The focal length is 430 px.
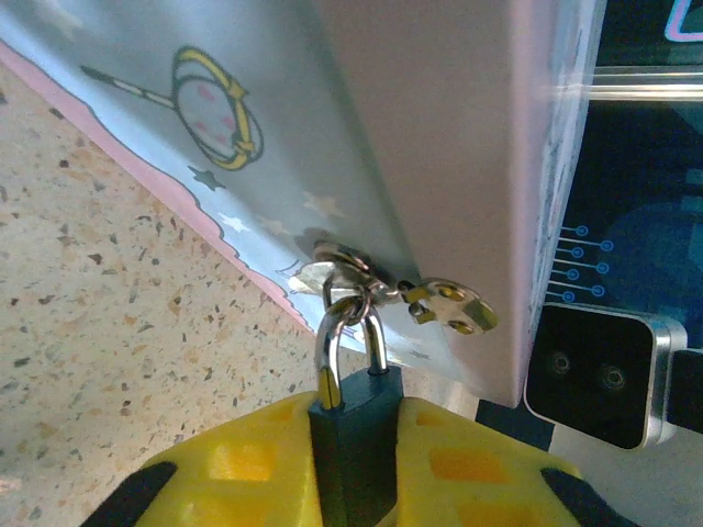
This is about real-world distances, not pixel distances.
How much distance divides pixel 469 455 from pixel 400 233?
1.50 inches

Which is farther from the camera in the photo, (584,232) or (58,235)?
(584,232)

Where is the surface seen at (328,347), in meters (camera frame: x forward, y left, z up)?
(0.082, 0.004, -0.016)

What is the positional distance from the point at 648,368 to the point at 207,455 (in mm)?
133

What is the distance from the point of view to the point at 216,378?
119 millimetres

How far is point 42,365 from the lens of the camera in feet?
0.25

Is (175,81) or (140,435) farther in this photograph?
(140,435)

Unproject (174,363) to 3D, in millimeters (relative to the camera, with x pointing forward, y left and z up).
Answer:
(104, 43, -25)

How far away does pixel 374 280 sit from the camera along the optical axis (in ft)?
0.29

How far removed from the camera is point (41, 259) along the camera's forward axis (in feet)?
0.24

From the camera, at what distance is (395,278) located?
8.7cm

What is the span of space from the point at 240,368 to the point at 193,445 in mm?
59

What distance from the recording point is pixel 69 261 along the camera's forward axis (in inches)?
3.06

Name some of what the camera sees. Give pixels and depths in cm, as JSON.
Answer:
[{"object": "brass hasp", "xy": [450, 309], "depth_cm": 8.4}, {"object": "padlock", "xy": [349, 445], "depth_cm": 7.9}]

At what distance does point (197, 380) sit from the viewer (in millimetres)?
112

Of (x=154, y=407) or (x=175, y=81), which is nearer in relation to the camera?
(x=175, y=81)

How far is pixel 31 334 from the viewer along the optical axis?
0.243ft

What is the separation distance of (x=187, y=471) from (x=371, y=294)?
0.153ft
